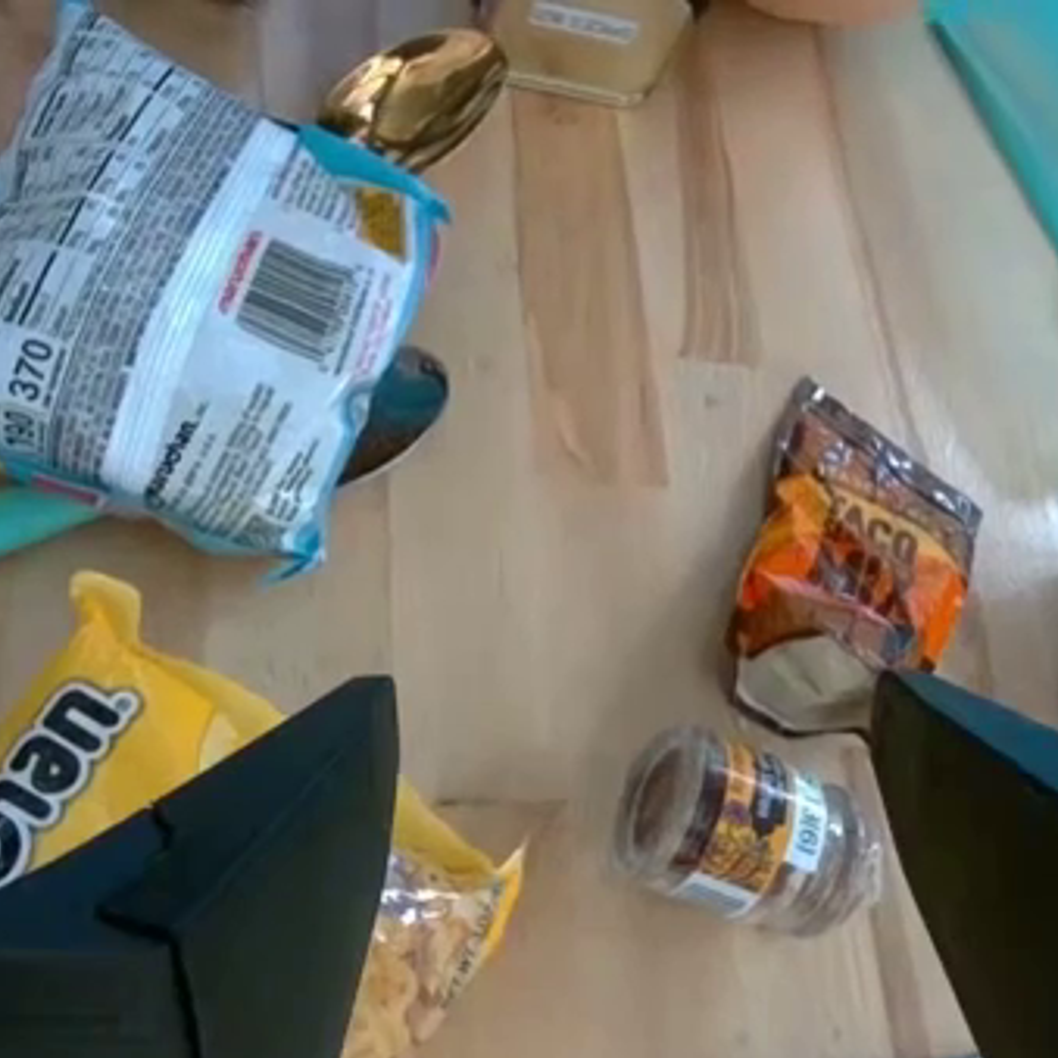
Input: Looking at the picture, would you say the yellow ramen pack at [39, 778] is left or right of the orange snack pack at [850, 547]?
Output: Left.
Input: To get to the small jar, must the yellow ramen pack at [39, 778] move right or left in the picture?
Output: Right.
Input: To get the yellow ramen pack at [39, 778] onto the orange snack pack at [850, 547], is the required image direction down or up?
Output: Up.
